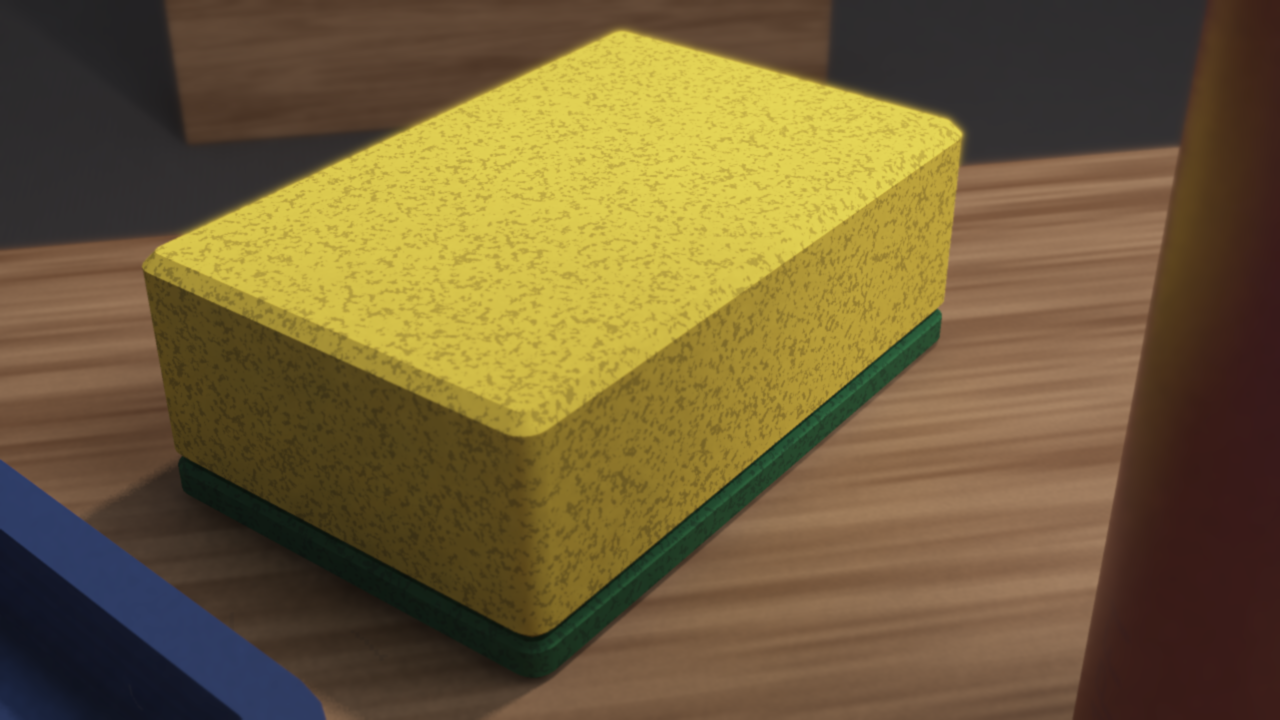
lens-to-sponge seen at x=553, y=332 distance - 204 mm.
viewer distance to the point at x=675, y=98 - 266 mm.
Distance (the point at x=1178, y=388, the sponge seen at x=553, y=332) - 84 mm.
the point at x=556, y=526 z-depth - 198 mm.
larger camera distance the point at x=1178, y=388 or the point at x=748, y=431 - The point at x=748, y=431.
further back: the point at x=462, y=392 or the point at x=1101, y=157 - The point at x=1101, y=157.
